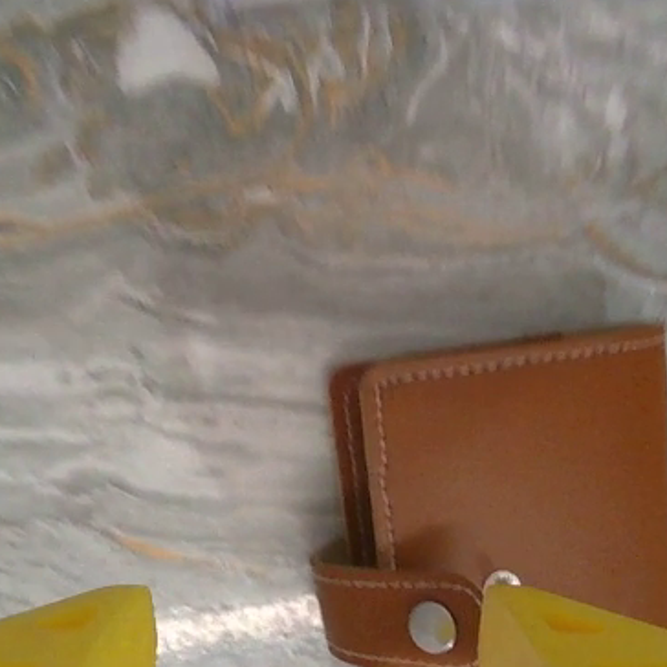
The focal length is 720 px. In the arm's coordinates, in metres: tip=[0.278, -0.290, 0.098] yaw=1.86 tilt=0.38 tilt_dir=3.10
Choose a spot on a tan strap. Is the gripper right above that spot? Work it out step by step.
Tan strap: at (365, 601)
Where the gripper would land: (274, 473)
Gap right in the image: about 0.017 m
Gap up in the image: about -0.022 m
Image right, in the arm's axes = (cos(yaw), sin(yaw)) = (cos(1.86), sin(1.86)) = (-0.285, 0.958)
Image up, in the arm's axes = (-sin(yaw), cos(yaw)) = (-0.958, -0.285)
Move = gap right * image right + gap up * image up = 0.017 * (-0.285, 0.958) + (-0.022) * (-0.958, -0.285) = (0.016, 0.023) m
Target = tip + move = (0.278, -0.290) + (0.016, 0.023) = (0.294, -0.267) m
Length of the move = sqrt(0.016^2 + 0.023^2) = 0.028 m
Lined up (within 0.02 m)? 0.028 >= 0.02, so no
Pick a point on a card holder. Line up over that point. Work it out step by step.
Card holder: at (495, 459)
Where the gripper would land: (274, 473)
Gap right in the image: about 0.046 m
Gap up in the image: about 0.008 m
Image right, in the arm's axes = (cos(yaw), sin(yaw)) = (cos(1.86), sin(1.86)) = (-0.285, 0.958)
Image up, in the arm's axes = (-sin(yaw), cos(yaw)) = (-0.958, -0.285)
Move = gap right * image right + gap up * image up = 0.046 * (-0.285, 0.958) + 0.008 * (-0.958, -0.285) = (-0.021, 0.042) m
Target = tip + move = (0.278, -0.290) + (-0.021, 0.042) = (0.257, -0.248) m
Length of the move = sqrt((-0.021)^2 + 0.042^2) = 0.047 m
Lined up before moving (within 0.02 m)? 0.047 >= 0.02, so no
